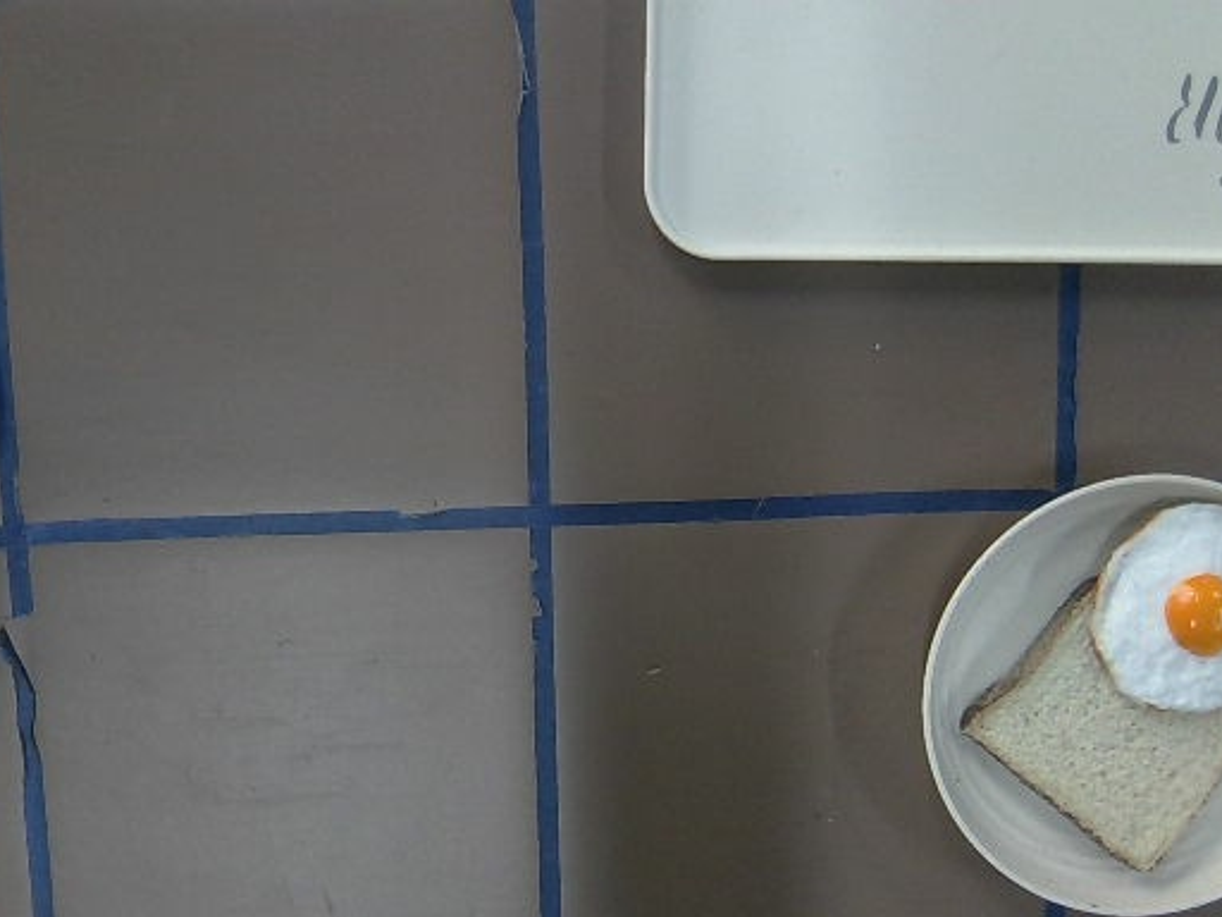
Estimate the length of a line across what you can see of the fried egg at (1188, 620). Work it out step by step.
Actual size ≈ 9.1 cm
Edge pixels: (1188, 505), (1188, 710)
Size in the image = 710 − 505 = 205 px
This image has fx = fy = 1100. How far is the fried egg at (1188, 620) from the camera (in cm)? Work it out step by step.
Depth = focal length × actual size / size in the image = 1100 × 9.1 / 205 = 48.8 cm
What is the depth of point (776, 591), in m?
0.51
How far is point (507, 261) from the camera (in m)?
0.49
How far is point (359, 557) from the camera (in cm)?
50.9
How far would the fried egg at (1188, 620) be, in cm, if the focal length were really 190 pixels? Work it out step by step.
Depth = focal length × actual size / size in the image = 190 × 9.1 / 205 = 8.4 cm
